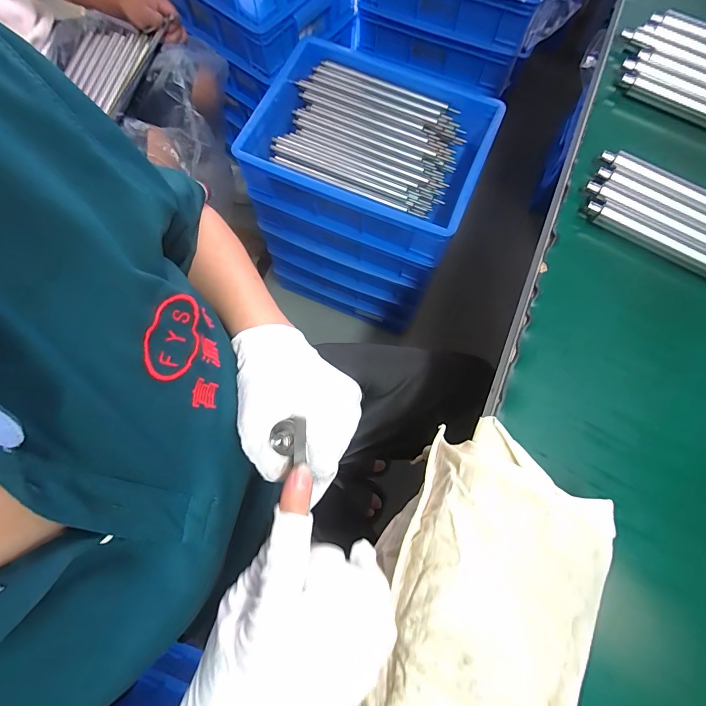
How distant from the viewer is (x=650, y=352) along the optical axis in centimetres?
31.9

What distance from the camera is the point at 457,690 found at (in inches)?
9.28

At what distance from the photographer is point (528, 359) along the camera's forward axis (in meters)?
0.31

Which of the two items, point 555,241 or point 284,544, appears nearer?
point 284,544

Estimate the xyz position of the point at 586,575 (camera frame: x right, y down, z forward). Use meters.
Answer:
(0.156, 0.149, 0.252)

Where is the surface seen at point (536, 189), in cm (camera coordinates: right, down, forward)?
(51.8, -46.1, 106.3)

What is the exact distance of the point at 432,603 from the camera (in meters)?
0.26

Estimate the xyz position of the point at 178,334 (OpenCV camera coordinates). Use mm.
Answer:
(-96, -10, 206)

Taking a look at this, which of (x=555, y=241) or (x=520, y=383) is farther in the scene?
(x=555, y=241)

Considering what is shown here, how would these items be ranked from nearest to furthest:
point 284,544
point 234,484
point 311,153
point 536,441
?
point 284,544 → point 234,484 → point 536,441 → point 311,153

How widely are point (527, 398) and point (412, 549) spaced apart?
0.15 metres

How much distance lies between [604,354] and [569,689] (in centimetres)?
24.0

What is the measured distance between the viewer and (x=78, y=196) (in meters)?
0.17

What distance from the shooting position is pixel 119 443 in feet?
0.61

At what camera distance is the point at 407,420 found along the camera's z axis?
475mm

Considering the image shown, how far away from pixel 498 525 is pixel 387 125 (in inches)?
27.07

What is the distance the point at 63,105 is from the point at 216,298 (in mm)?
134

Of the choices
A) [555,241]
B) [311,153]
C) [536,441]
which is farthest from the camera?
[311,153]

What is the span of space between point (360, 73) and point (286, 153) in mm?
223

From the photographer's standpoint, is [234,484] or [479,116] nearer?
[234,484]

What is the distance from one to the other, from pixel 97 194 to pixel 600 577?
14.52 inches

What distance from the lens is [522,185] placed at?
108.1 centimetres

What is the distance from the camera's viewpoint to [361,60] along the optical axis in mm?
697
